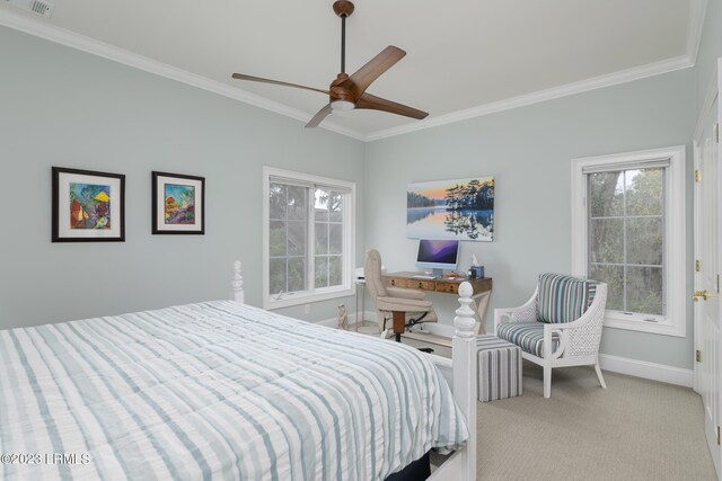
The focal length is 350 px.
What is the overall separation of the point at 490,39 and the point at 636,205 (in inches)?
81.3

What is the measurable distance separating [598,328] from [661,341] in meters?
0.65

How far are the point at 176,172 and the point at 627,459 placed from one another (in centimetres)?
391

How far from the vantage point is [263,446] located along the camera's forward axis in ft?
3.10

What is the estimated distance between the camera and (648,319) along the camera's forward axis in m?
3.16

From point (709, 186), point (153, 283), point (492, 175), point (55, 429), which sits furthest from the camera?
point (492, 175)

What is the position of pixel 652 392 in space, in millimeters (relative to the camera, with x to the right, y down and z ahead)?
(2345, 1224, 2838)

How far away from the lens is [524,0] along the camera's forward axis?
2.25 metres

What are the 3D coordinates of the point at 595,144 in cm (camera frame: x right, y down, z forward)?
(224, -92, 338)

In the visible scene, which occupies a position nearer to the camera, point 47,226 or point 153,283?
point 47,226

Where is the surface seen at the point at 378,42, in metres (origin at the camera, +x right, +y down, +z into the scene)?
(0.14, -1.53, 2.73)

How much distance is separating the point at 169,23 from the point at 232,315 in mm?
2124

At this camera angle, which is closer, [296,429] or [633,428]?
[296,429]

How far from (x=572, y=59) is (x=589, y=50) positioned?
15 centimetres

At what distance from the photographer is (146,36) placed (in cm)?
268

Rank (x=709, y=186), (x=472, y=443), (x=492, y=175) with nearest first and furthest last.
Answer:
(x=472, y=443) → (x=709, y=186) → (x=492, y=175)

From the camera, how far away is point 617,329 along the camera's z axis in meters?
3.27

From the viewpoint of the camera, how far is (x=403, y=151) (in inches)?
190

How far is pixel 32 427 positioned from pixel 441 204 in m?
4.04

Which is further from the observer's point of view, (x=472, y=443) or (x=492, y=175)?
(x=492, y=175)

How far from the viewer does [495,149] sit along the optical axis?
4000 millimetres

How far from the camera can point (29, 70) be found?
8.19ft

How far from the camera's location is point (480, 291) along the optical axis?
3.78 m
